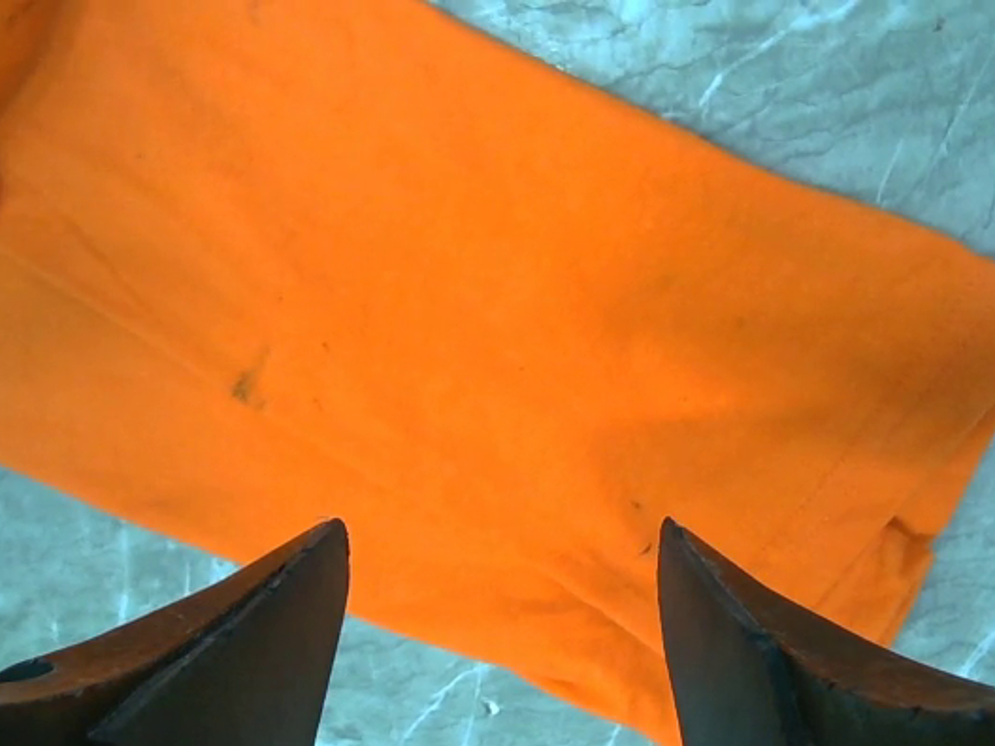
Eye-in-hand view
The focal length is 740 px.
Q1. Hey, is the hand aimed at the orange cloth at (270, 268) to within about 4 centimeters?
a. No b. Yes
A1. a.

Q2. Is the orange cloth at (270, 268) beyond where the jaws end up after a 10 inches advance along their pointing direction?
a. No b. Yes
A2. a.

